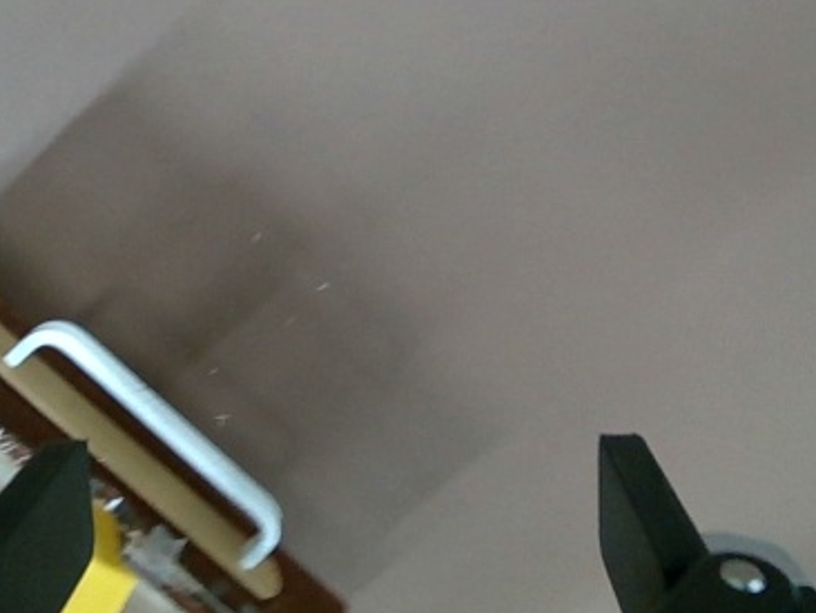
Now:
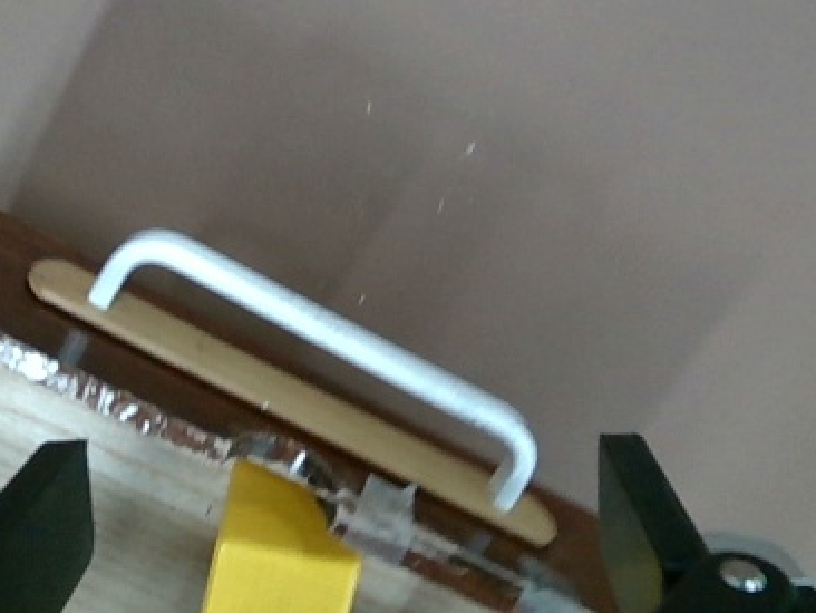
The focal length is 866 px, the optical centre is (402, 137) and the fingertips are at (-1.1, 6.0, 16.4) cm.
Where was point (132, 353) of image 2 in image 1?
[22, 402]
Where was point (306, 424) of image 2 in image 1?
[126, 478]
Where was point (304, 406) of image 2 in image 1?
[129, 465]
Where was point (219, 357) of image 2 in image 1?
[81, 417]
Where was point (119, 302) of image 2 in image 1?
[24, 363]
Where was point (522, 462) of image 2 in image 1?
[267, 539]
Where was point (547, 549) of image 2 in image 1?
[267, 602]
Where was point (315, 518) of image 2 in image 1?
[114, 546]
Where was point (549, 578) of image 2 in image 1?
out of view
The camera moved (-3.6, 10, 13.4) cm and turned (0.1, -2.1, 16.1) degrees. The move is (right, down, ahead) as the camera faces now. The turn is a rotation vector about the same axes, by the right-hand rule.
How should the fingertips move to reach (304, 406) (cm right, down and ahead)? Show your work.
Match in image 1: (129, 465)
Lens distortion: small
Corrected for the turn = (129, 465) rotated by (-0.1, 2.1, -16.1) degrees = (263, 522)
Parallax in y = 522 - 406 = 116 px
Pixels from centre = 522 - 137 = 385 px
Depth = (focal length * move down - pixels from centre * move ahead) / parallax = (866 * 10 - 385 * 13.4) / 116 = (8660 - 5159) / 116 = 3501 / 116 = 30.2 cm
Right of the camera = (x - centre x) * depth / focal length = (304 - 402) * 30.2 / 866 = -3.4 cm
Down from the camera = (y - centre y) * depth / focal length = (406 - 137) * 30.2 / 866 = 9.4 cm
From the fingertips = (right, down, depth) - fingertips = (-3.4, 9.4, 30.2) - (-1.1, 6.0, 16.4) = (-2.3, 3.4, 13.8) cm
Is that point where the fingertips would close? no
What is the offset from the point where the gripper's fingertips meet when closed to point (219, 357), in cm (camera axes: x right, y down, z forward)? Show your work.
Match in image 1: (81, 417)
Lens distortion: small
Corrected for the turn = (81, 417) rotated by (-0.1, 2.1, -16.1) degrees = (205, 488)
Parallax in y = 488 - 357 = 131 px
Pixels from centre = 488 - 137 = 351 px
Depth = (focal length * move down - pixels from centre * move ahead) / parallax = (866 * 10 - 351 * 13.4) / 131 = (8660 - 4703.4) / 131 = 3956.6 / 131 = 30.2 cm
Right of the camera = (x - centre x) * depth / focal length = (219 - 402) * 30.2 / 866 = -6.4 cm
Down from the camera = (y - centre y) * depth / focal length = (357 - 137) * 30.2 / 866 = 7.7 cm
From the fingertips = (right, down, depth) - fingertips = (-6.4, 7.7, 30.2) - (-1.1, 6.0, 16.4) = (-5.3, 1.7, 13.8) cm
Is that point where the fingertips would close? no
